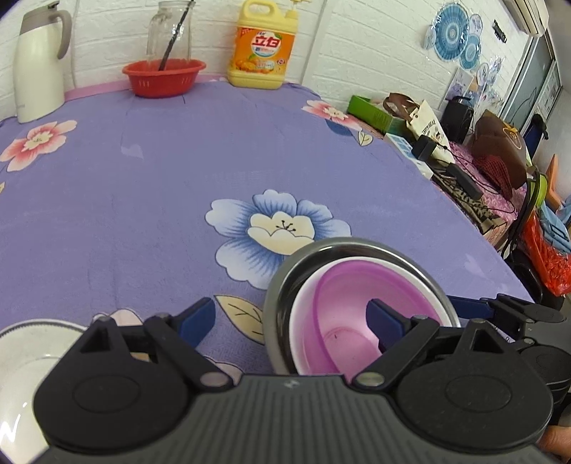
Query: Camera distance of the surface at (89, 170), in millimetres? Leave out the unit.
Result: 237
Query: Which has more distance from the camera: the surface at (470, 175) or the surface at (247, 297)?
Result: surface at (470, 175)
Query: How far back from the lens is the surface at (271, 87), in millimetres? Leave out the unit.
Result: 580
Query: What's the distance from my viewpoint to the surface at (244, 70), in millimetres? Leave out the unit.
Result: 524
Query: distance the surface at (89, 170) and the surface at (247, 297)
(in millimetres) Leave out the unit.
Result: 244
Query: Determine whether the surface at (79, 185) is positioned at a distance of less than 350 millimeters from the camera. Write 1 for yes and 0 for no.
Result: 1
Query: Please estimate how far the surface at (470, 175) lies from the surface at (271, 87). (in millimetres) Leave out the unit.
Result: 776
